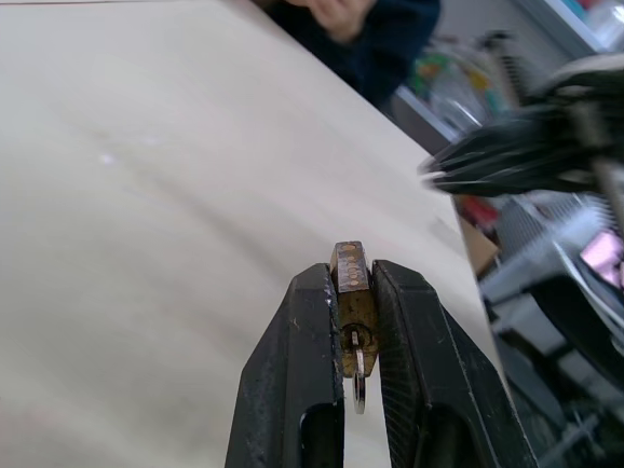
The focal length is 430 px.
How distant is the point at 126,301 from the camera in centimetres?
14.4

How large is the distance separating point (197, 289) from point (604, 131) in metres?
0.176

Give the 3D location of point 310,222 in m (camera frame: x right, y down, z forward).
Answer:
(-0.001, -0.007, 0.271)

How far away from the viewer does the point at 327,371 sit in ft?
0.204

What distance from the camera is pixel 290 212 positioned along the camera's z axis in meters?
0.263

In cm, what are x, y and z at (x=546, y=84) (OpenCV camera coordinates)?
(10.4, -6.6, 18.7)

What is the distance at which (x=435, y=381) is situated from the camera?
60mm

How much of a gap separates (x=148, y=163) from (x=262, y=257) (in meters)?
0.072

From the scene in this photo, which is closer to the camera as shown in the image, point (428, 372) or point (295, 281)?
point (428, 372)

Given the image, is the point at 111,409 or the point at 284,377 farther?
the point at 111,409

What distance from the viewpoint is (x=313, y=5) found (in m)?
0.534

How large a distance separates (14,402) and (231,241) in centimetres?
11.6

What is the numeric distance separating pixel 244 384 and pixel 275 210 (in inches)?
7.62

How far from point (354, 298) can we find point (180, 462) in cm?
7.5

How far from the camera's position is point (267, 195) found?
0.852 feet

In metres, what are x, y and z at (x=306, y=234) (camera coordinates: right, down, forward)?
(-0.004, 0.000, 0.256)

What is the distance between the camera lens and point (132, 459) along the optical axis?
111mm

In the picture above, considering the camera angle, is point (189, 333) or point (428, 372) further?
point (189, 333)

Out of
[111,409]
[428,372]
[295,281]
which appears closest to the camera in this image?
[428,372]

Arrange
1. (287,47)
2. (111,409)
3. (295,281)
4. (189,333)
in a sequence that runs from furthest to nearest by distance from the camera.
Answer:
(287,47)
(189,333)
(111,409)
(295,281)

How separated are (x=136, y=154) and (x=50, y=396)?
12.8cm

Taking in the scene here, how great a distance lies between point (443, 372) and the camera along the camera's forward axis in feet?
0.202

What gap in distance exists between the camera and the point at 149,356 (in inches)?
5.32
